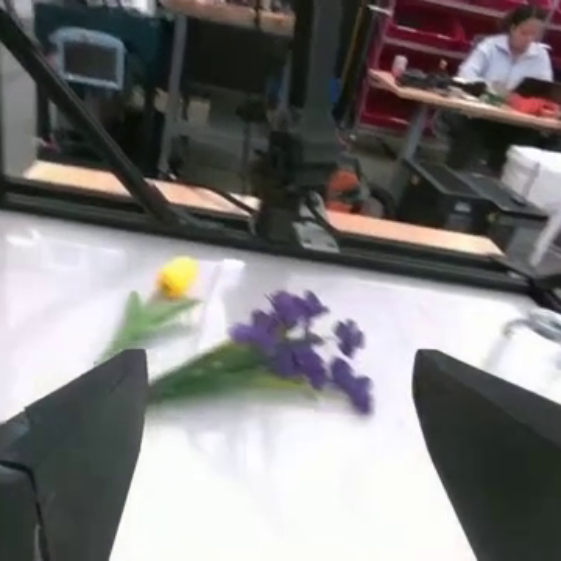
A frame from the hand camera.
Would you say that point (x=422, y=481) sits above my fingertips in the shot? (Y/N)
N
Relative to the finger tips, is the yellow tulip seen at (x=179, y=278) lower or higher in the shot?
higher
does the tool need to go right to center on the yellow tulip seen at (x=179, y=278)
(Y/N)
N
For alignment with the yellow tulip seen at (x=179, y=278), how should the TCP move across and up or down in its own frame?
left 0.067 m and down 0.124 m
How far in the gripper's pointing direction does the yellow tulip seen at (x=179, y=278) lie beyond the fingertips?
around 0.398 m
